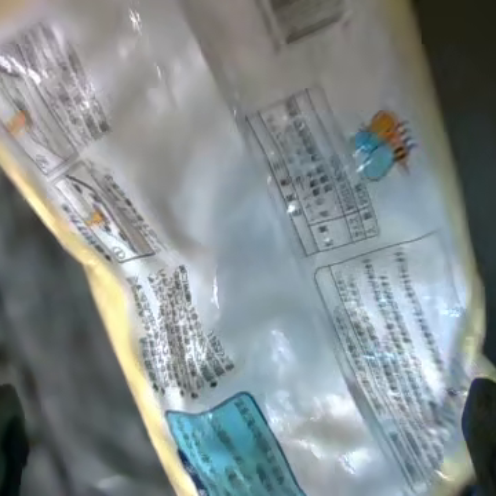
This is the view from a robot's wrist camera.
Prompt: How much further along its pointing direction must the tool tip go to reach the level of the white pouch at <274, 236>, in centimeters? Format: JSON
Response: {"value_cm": 3.6}

